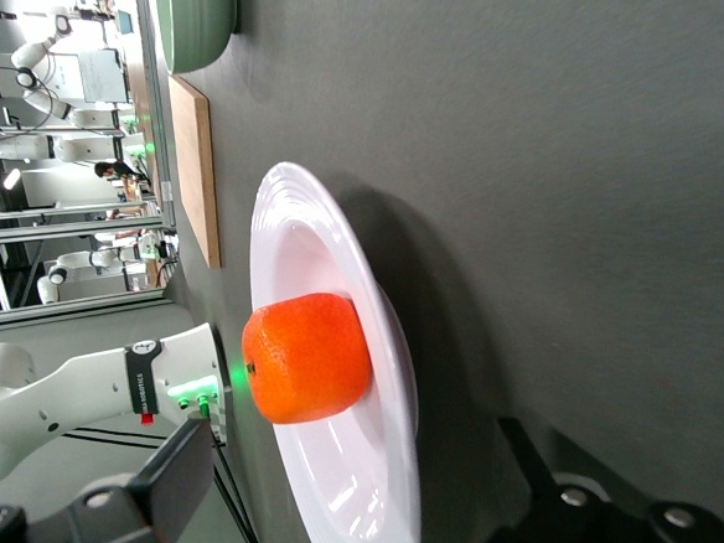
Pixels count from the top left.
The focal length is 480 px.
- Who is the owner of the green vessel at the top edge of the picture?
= The owner of the green vessel cannot be determined from the photo.
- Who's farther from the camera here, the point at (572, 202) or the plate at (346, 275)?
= plate at (346, 275)
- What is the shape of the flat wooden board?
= Rectangular
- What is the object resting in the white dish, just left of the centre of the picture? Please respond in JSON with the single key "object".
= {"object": "orange"}
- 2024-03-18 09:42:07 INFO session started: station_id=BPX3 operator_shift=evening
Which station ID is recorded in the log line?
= BPX3
